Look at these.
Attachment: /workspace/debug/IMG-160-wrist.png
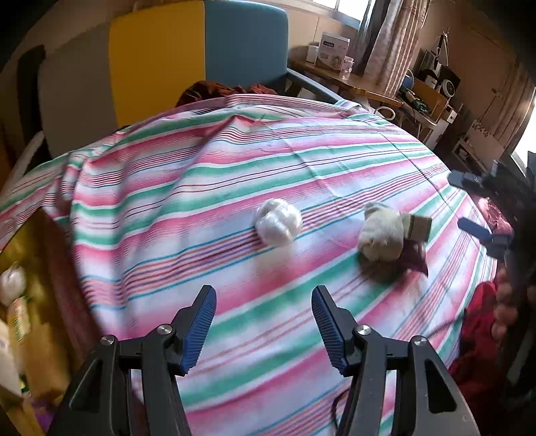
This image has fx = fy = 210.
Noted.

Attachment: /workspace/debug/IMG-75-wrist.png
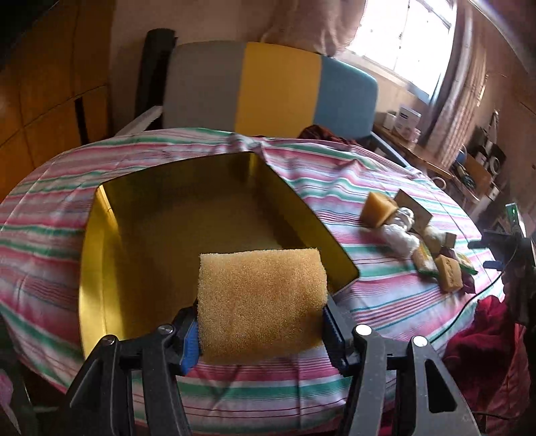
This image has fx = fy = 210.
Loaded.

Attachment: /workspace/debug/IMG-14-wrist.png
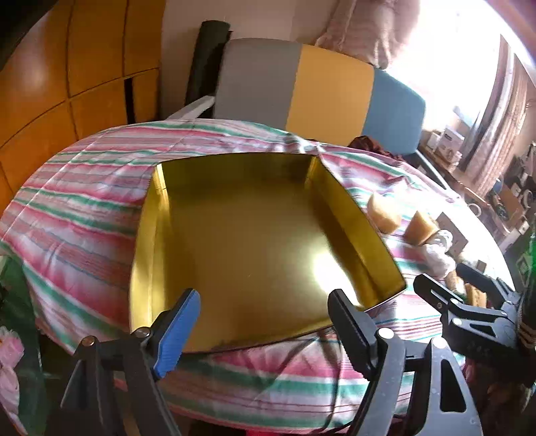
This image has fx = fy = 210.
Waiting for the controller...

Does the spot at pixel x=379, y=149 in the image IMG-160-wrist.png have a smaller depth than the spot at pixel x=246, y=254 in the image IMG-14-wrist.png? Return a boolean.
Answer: False
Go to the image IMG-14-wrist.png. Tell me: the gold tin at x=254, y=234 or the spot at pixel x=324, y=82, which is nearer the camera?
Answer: The gold tin at x=254, y=234
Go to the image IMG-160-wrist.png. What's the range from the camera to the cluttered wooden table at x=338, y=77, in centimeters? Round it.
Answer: 75 cm
